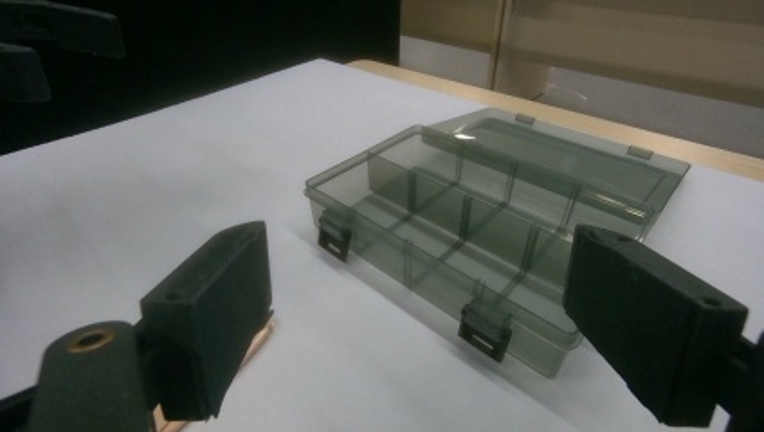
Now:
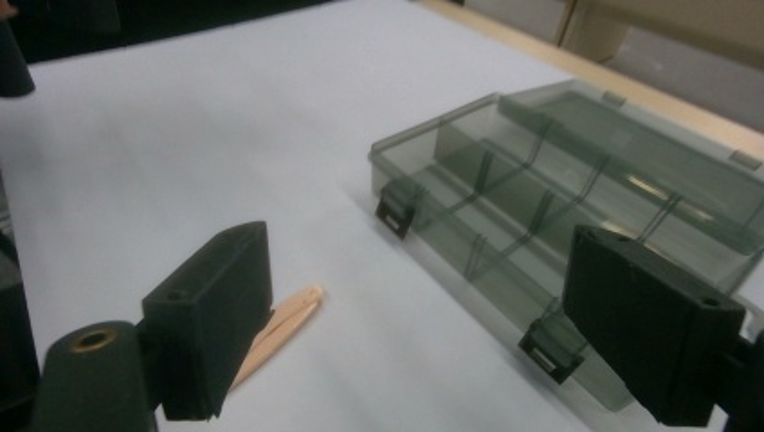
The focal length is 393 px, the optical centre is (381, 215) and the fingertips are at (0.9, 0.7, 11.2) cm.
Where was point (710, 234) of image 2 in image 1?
[614, 213]
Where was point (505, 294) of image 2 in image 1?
[439, 290]
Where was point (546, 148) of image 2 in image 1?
[468, 165]
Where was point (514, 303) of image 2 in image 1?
[451, 299]
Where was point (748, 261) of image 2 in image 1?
[642, 228]
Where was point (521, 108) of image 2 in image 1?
[442, 135]
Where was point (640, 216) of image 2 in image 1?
[554, 209]
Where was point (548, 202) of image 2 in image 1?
[469, 206]
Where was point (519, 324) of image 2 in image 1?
[456, 316]
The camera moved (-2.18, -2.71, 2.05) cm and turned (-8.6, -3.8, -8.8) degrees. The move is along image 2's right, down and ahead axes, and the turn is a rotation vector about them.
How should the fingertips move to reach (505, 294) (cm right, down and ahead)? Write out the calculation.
Same point in image 1: (439, 290)
Lens distortion: small
Corrected for the turn = (439, 290) rotated by (8.6, 3.8, 8.8) degrees = (457, 241)
Parallax in y = 241 − 294 = -53 px
Pixels from centre = 241 − 215 = 26 px
Depth = (focal length × move down − pixels from centre × move ahead) ÷ parallax = (393 × (-2.71) − 26 × 2.05) ÷ (-53) = (-1065.03 − 53.3) ÷ (-53) = -1118.33 ÷ (-53) = 21.1 cm
Right of the camera = (x − centre x) × depth ÷ focal length = (505 − 381) × 21.1 ÷ 393 = 6.7 cm
Down from the camera = (y − centre y) × depth ÷ focal length = (294 − 215) × 21.1 ÷ 393 = 4.2 cm
From the fingertips = (right, down, depth) − fingertips = (6.7, 4.2, 21.1) − (0.9, 0.7, 11.2) = (5.8, 3.5, 9.9) cm
Between the fingers? no
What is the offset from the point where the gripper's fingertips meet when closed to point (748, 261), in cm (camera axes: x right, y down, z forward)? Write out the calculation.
Same point in image 1: (642, 228)
Lens distortion: small
Corrected for the turn = (642, 228) rotated by (8.6, 3.8, 8.8) degrees = (680, 212)
Parallax in x = 680 − 748 = -68 px
Pixels from centre = 680 − 381 = 299 px
Depth = (focal length × move right − pixels from centre × move ahead) ÷ parallax = (393 × (-2.18) − 299 × 2.05) ÷ (-68) = (-856.74 − 612.95) ÷ (-68) = -1469.69 ÷ (-68) = 21.6 cm
Right of the camera ≈ 20.4 cm
Down from the camera ≈ 2.6 cm
From the fingertips = (right, down, depth) − fingertips = (20.4, 2.6, 21.6) − (0.9, 0.7, 11.2) = (19.5, 1.9, 10.4) cm
Between the fingers? no
